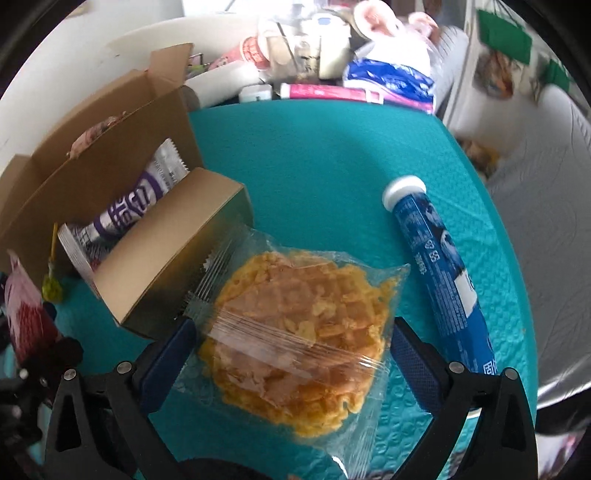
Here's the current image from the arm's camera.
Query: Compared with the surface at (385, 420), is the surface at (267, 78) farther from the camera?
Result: Yes
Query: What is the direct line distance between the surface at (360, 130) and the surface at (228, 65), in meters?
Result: About 0.282m
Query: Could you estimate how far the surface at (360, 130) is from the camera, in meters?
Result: About 0.209m
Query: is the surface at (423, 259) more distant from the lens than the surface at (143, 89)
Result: No
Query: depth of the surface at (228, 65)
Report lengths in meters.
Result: About 0.288m
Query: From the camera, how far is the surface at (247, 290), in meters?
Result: About 0.099m
